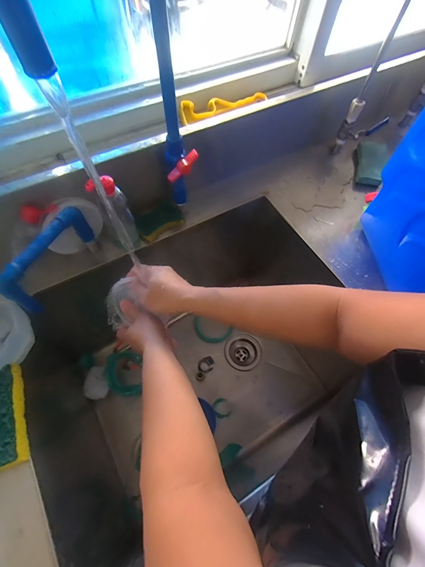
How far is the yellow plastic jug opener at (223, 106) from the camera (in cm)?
58.4
